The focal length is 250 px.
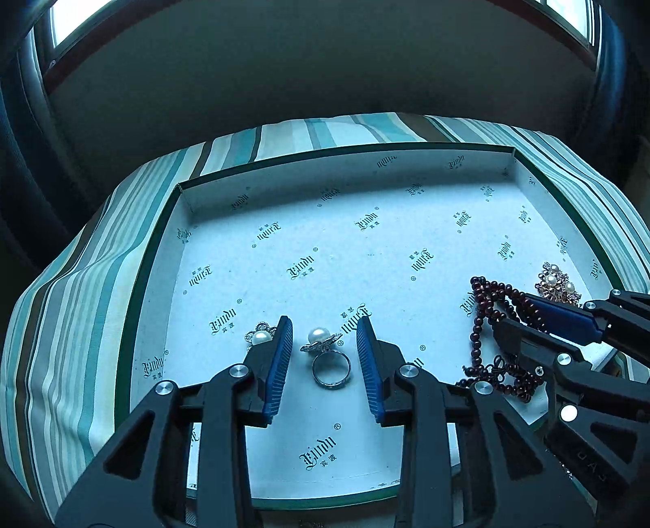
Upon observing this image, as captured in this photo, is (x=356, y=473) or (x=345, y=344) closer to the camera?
(x=356, y=473)

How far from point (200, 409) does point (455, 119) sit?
1.640ft

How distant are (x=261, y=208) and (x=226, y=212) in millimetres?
31

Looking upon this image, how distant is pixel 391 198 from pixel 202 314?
163 mm

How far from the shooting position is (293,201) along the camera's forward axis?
19.6 centimetres

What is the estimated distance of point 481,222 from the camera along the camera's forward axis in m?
0.17

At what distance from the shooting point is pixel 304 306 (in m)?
0.14

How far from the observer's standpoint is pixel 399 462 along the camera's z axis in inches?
3.34

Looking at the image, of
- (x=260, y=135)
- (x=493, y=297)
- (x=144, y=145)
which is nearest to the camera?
(x=493, y=297)

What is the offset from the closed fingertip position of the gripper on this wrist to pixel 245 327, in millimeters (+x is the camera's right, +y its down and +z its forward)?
(-45, 2, 4)

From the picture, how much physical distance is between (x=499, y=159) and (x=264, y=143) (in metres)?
0.28

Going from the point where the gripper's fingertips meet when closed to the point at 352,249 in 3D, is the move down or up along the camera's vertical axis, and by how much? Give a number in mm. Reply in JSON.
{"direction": "up", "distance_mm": 43}

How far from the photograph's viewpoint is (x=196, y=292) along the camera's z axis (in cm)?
15.1

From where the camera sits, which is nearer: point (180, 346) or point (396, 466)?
point (396, 466)

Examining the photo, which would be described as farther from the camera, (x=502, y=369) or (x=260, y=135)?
(x=260, y=135)

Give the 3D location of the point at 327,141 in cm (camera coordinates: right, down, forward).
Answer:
(0.3, -14.1, 26.4)

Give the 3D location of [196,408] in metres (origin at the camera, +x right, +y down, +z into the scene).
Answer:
(-0.040, 0.045, 0.061)

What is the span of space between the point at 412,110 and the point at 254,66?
41.6 centimetres

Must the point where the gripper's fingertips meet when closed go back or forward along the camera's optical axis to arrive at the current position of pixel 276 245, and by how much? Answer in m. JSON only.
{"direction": "forward", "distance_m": 0.040}

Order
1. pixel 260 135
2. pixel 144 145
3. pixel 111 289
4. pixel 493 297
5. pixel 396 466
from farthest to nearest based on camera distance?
pixel 144 145 → pixel 260 135 → pixel 111 289 → pixel 493 297 → pixel 396 466

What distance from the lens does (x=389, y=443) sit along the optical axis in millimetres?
92

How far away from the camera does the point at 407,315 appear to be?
0.13 meters

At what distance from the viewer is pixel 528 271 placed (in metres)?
0.14

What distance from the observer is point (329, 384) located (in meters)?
0.11

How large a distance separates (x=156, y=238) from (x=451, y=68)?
74.1cm

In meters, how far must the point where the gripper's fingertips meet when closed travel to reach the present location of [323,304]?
0.01

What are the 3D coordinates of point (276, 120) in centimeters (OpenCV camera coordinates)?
(-11.7, -35.0, 53.2)
